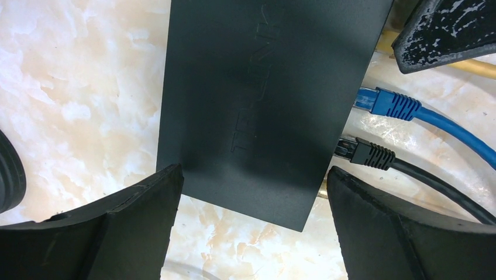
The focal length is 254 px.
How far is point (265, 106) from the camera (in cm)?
13.1
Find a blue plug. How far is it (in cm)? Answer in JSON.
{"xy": [389, 103], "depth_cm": 12.7}
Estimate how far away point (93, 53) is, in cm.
16.8
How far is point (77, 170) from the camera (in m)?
0.208
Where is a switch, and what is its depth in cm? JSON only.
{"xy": [251, 104], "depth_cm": 13.3}
